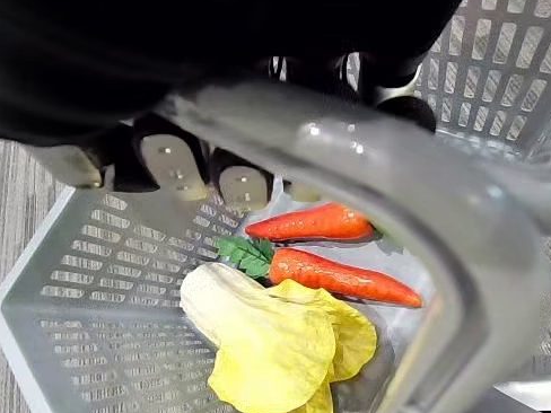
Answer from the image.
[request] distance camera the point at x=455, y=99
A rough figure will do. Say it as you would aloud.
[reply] twenty-nine centimetres
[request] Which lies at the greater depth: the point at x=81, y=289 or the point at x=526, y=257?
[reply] the point at x=81, y=289
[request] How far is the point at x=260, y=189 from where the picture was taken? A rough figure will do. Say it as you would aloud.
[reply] nine centimetres
